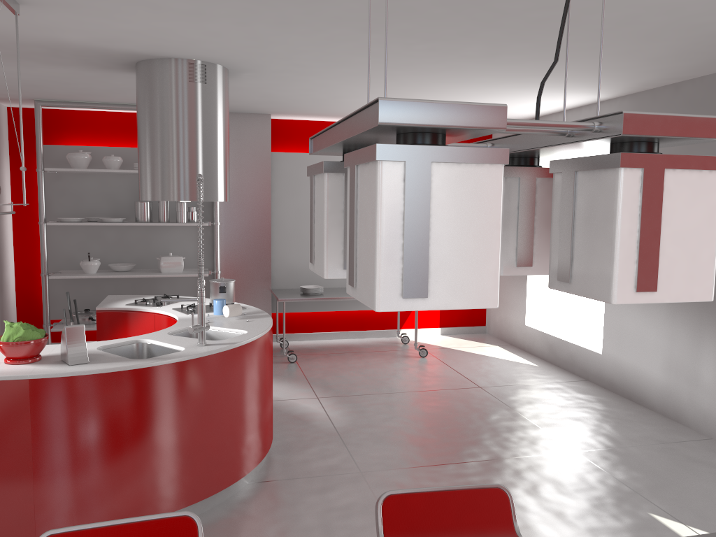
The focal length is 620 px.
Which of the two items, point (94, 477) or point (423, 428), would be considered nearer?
point (94, 477)

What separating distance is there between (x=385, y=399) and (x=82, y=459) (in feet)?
9.32

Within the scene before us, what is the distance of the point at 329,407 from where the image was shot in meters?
5.02

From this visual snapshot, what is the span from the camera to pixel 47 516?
283 centimetres

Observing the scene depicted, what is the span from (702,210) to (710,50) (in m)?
3.95

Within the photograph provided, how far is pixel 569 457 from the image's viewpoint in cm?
409

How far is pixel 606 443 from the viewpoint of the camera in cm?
434

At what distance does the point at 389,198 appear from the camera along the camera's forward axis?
45cm

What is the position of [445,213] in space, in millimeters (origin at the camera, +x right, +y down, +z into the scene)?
(65, -41, 461)

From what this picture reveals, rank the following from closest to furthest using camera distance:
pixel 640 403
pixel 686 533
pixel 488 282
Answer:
pixel 488 282, pixel 686 533, pixel 640 403

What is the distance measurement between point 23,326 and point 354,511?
75.3 inches

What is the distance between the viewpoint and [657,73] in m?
4.44

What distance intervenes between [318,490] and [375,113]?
135 inches

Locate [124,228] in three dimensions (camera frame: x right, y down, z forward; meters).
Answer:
(-2.47, -0.42, 6.55)

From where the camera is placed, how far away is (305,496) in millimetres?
3511

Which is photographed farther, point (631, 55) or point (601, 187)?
point (631, 55)

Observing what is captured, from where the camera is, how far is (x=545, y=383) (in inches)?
228

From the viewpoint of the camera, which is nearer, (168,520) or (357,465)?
(168,520)

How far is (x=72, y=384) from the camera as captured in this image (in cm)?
281

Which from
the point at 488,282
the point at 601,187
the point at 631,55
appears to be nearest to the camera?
the point at 488,282

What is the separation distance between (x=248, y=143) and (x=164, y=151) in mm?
2553

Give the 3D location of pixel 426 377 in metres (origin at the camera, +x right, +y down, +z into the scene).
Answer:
(0.66, 1.05, 5.92)

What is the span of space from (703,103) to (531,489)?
3027 millimetres
